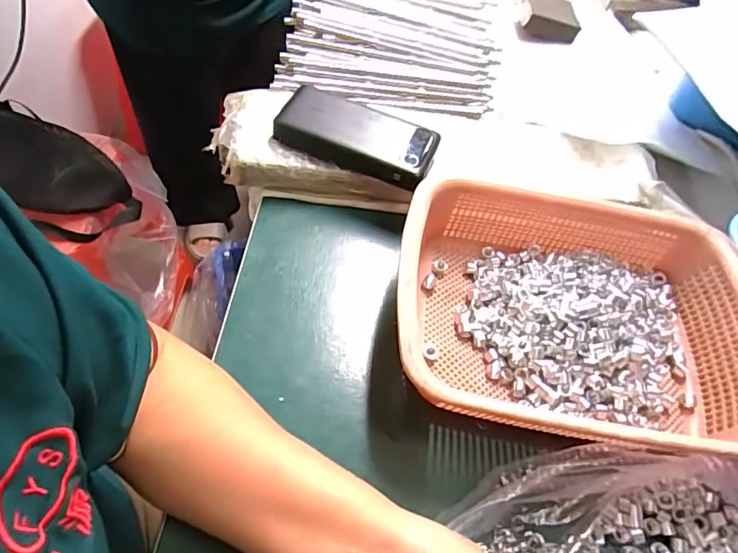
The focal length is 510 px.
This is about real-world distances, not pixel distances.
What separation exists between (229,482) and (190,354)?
97 mm

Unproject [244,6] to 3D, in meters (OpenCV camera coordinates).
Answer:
(-0.205, -0.443, 0.829)

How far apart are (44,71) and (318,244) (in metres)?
1.30

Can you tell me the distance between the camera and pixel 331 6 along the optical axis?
58.5 centimetres

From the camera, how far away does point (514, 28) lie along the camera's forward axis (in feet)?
2.32

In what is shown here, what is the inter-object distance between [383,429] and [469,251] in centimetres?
19.3

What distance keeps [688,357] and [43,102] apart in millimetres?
1638

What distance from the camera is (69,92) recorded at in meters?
1.39

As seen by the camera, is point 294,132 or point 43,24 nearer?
point 294,132

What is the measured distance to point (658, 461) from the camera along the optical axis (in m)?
0.40

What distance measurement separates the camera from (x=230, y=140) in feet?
1.59

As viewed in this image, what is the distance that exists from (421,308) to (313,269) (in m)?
0.10

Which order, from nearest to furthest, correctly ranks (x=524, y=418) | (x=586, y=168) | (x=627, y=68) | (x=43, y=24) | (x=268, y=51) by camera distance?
(x=524, y=418) → (x=586, y=168) → (x=627, y=68) → (x=268, y=51) → (x=43, y=24)

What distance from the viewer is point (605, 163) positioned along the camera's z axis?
561 millimetres

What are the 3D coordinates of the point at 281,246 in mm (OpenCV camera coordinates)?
(-83, -29, 480)

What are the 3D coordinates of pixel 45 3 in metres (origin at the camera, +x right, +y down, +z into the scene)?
(-0.760, -0.641, 1.162)

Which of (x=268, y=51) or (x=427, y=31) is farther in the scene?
(x=268, y=51)

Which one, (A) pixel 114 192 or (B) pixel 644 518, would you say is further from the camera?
(A) pixel 114 192

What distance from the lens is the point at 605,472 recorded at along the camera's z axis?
38.9cm

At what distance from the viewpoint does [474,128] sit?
1.871 ft

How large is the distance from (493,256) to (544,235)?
0.171 ft

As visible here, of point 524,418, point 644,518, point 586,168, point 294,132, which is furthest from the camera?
point 586,168

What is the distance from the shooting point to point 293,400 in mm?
405
